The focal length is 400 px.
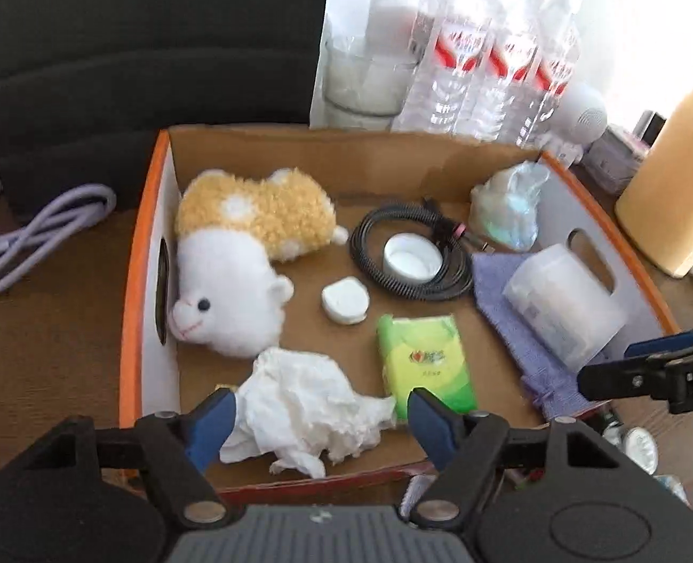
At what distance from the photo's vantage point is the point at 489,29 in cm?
30.5

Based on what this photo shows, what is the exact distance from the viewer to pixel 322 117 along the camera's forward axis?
0.37 metres

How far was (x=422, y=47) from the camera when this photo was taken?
0.32 m

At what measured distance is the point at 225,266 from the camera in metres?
0.20

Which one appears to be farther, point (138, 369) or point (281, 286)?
point (281, 286)

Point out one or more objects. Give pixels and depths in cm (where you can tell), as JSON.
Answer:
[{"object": "crumpled white tissue", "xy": [309, 412], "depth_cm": 17.4}, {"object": "purple cord", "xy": [29, 257]}, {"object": "cardboard box", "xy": [154, 271], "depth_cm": 18.1}]

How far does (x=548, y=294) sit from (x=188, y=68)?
0.29m

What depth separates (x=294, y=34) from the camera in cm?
22.3

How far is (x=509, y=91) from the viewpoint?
14.10 inches

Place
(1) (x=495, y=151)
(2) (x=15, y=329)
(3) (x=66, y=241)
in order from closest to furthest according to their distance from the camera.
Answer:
(2) (x=15, y=329)
(3) (x=66, y=241)
(1) (x=495, y=151)

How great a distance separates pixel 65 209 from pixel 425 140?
0.936 ft

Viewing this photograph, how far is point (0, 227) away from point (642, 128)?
833 mm

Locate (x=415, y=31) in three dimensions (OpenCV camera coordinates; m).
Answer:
(0.066, -0.234, 0.315)

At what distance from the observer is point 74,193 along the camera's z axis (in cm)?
23.2

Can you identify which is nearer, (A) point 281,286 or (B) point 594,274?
(A) point 281,286

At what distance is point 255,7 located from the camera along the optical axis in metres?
0.20

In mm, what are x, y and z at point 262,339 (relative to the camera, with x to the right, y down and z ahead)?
(-43, 30, 199)

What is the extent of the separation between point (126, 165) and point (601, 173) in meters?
0.58
